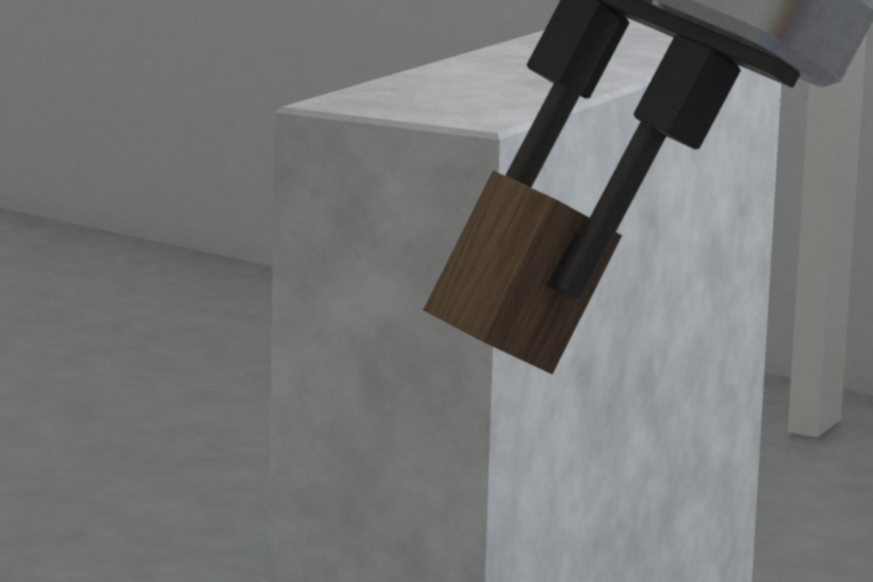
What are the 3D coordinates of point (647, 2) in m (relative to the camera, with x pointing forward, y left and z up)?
(0.985, -0.076, 0.104)

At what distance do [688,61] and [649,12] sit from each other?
0.105 feet

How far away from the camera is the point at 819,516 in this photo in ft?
12.665

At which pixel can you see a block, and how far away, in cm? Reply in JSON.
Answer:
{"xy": [514, 274], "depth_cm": 97.2}

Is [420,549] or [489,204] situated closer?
[489,204]

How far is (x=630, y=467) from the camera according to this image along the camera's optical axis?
2.268 m

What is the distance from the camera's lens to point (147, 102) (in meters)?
5.342

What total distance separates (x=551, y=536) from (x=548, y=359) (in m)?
1.152

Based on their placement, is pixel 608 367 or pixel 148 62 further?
pixel 148 62

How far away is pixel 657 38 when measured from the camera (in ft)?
7.896

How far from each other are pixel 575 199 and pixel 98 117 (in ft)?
11.301

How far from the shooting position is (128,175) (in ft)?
17.746

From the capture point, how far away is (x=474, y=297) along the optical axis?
0.981m

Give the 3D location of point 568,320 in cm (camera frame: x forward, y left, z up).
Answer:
(99.7, -4.8, -1.1)

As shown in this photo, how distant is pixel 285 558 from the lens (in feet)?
6.923

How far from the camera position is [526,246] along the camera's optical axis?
3.190ft

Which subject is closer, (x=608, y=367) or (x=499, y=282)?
(x=499, y=282)

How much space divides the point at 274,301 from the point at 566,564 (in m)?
0.327
